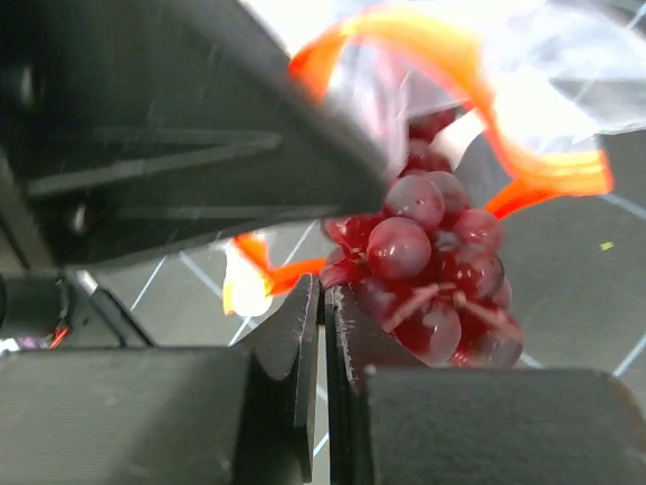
Question: How far apart are point (216, 310) and point (158, 69) in real space, point to point in inches?
Answer: 12.0 inches

Question: Depth comparison between point (607, 222) and point (122, 67): which is farther?
Answer: point (607, 222)

Question: Between point (335, 101) and point (122, 67), how far is it in inches?
Answer: 1.8 inches

Question: Distance from point (642, 134) to point (57, 315) in inches?
Answer: 18.9 inches

Question: Depth estimate for point (642, 134), please. I need it in inches.
Answer: 9.9 inches

Question: From the camera, how far is point (158, 69) in inches?
Answer: 3.0 inches

Question: Find the distance between point (216, 310) and the camera. I need it in inches.
Answer: 14.3 inches

